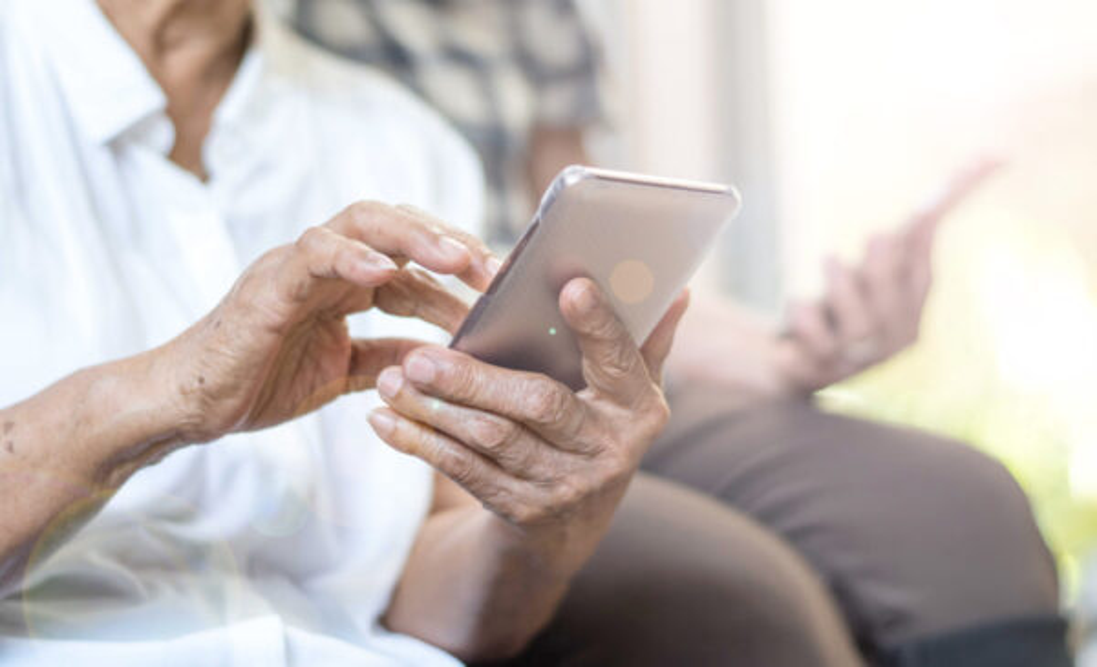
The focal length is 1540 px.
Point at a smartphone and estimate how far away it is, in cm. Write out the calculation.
Position in the image: (600, 251)
Endpoints: (457, 349), (721, 185)
Apparent span = √((721 - 457)² + (349 - 185)²) = 311 px
True span ≈ 11.5 cm
Depth = focal length · true span / apparent span = 1540 · 11.5 / 311 = 56.9 cm
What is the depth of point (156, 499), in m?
0.653
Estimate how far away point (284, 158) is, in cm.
74.7
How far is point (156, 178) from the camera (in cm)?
69.5
